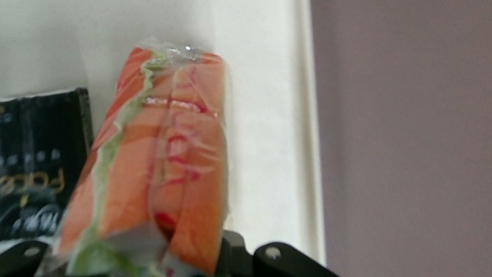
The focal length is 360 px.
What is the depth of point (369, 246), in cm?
21.0
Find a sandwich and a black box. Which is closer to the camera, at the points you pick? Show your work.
Sandwich: pixel (158, 157), depth ~ 9.9 cm
Black box: pixel (33, 162), depth ~ 17.2 cm
Comparison: 9.9 < 17.2
Closer: sandwich
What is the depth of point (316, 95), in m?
0.205
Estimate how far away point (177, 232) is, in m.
0.085
